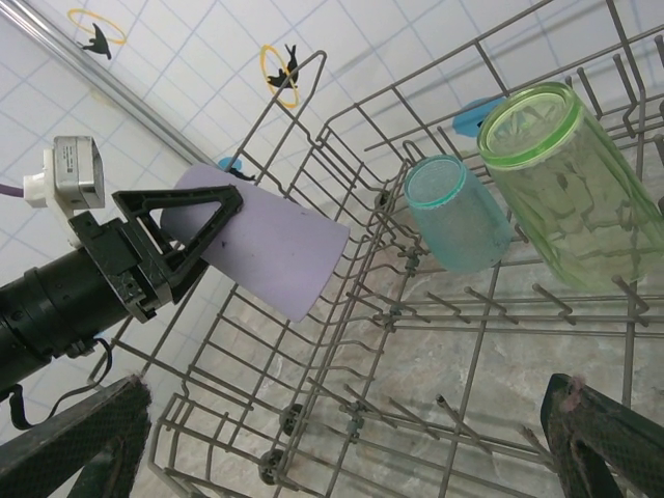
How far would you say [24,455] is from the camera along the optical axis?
0.198ft

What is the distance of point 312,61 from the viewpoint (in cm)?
59.3

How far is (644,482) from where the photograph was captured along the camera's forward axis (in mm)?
63

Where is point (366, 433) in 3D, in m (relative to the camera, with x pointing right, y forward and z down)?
(0.031, 0.409, 0.185)

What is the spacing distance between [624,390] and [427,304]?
0.207 meters

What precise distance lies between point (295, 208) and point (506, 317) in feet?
0.714

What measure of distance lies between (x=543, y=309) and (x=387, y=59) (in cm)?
38.1

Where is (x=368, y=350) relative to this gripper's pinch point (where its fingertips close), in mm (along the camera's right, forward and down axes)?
(36, 378, 82)

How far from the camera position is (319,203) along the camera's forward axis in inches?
34.20

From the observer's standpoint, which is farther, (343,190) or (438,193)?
(343,190)

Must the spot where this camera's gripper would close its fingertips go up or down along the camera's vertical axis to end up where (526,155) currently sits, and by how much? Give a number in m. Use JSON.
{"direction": "up", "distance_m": 0.088}

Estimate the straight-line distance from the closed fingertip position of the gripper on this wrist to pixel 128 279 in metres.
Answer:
0.194

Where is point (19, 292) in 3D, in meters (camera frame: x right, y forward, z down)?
(-0.188, 0.238, 0.025)

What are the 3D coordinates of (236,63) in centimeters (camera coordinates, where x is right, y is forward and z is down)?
(-16.0, 64.5, -29.7)

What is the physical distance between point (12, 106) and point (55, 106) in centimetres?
6.2

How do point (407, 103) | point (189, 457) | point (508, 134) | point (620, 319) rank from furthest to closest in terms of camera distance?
point (189, 457) > point (407, 103) > point (620, 319) > point (508, 134)

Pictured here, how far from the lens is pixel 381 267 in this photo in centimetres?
55.0

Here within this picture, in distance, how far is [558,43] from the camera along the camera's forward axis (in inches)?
17.77

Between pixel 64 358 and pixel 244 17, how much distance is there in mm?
625

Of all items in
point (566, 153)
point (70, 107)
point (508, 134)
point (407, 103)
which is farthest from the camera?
point (70, 107)

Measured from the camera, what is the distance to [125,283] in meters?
0.240

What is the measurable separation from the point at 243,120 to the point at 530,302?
59.2 centimetres

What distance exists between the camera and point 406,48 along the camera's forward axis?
1.716 feet

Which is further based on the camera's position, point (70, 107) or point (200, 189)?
point (70, 107)

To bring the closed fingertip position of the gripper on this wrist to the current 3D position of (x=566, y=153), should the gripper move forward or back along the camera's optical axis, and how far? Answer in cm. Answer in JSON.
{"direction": "forward", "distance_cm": 12.8}

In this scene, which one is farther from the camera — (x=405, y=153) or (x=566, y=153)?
(x=405, y=153)

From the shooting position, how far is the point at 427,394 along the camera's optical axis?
38.7 cm
